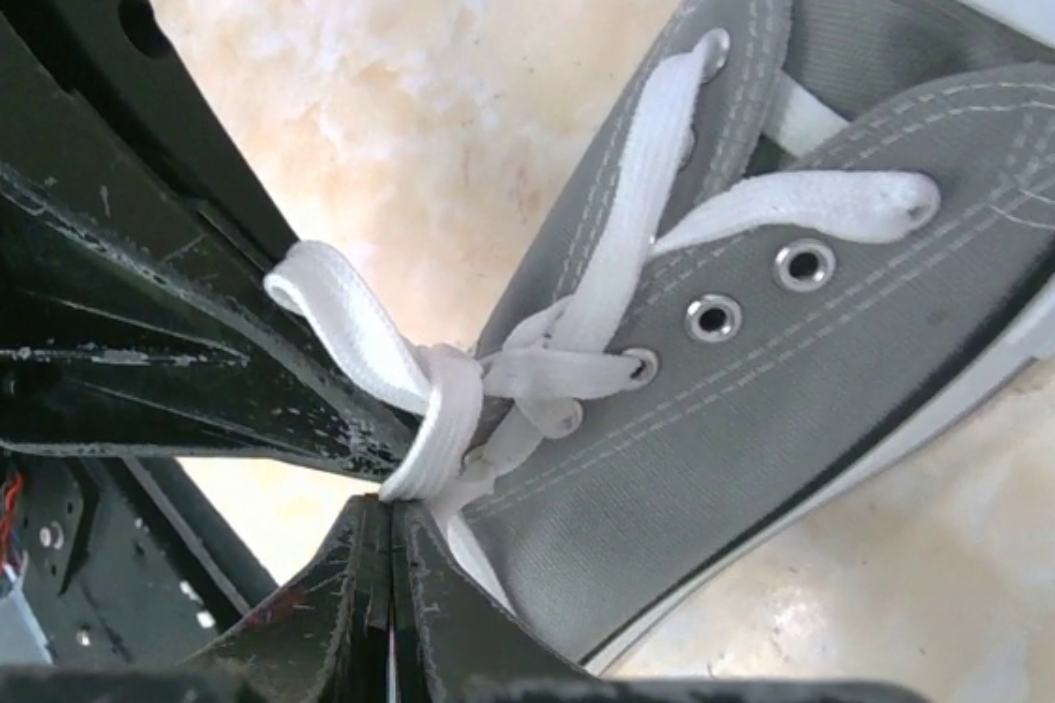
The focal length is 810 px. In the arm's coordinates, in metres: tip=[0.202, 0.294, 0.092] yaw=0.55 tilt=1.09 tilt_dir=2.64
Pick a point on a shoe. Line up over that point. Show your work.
Shoe: pixel (887, 179)
Where the gripper would land: (478, 501)
Gap right in the picture ≈ 0.076 m
Gap up in the picture ≈ 0.052 m
Picture right, in the arm's axes = (cos(yaw), sin(yaw)) = (cos(0.55), sin(0.55)) = (0.853, 0.523)
Picture up, in the arm's axes = (-sin(yaw), cos(yaw)) = (-0.523, 0.853)
Move = gap right × picture right + gap up × picture up = 0.076 × (0.853, 0.523) + 0.052 × (-0.523, 0.853) = (0.038, 0.084) m
Goal = tip + move = (0.202, 0.294) + (0.038, 0.084) = (0.240, 0.378) m
Length of the move = √(0.038² + 0.084²) = 0.092 m
Lined up to begin with (within 0.02 m)? 0.092 ≥ 0.02, so no
